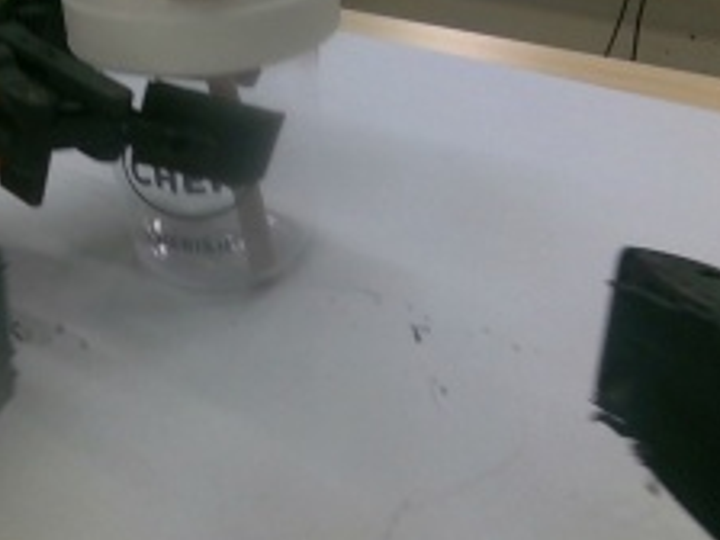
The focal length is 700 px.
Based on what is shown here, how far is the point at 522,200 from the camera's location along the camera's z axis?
29.5cm

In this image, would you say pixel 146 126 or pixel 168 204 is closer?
pixel 146 126

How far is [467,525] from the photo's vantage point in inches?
6.98

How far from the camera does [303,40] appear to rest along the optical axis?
7.52 inches

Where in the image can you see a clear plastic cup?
(210, 194)

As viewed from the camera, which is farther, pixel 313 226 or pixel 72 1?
pixel 313 226

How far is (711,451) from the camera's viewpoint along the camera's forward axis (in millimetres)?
84

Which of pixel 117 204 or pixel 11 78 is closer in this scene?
pixel 11 78

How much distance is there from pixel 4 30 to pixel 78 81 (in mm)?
31

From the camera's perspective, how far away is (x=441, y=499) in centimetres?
18.2

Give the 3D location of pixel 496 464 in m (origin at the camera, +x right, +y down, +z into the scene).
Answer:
(0.034, 0.050, 0.192)

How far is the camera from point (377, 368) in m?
0.217

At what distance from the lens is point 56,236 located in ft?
0.865

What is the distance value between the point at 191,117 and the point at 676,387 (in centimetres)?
13.6

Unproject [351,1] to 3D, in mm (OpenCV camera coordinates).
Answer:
(-21, -635, 1641)

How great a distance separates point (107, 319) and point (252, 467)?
0.078 m

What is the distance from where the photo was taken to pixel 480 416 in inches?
8.06

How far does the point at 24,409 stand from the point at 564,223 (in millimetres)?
205
